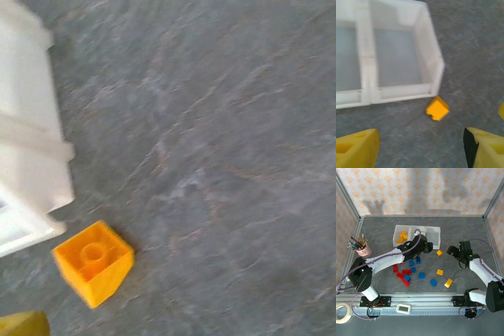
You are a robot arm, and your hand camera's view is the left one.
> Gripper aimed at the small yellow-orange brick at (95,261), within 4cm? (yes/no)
No
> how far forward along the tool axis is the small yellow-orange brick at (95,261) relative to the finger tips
3.3in from the fingertips.
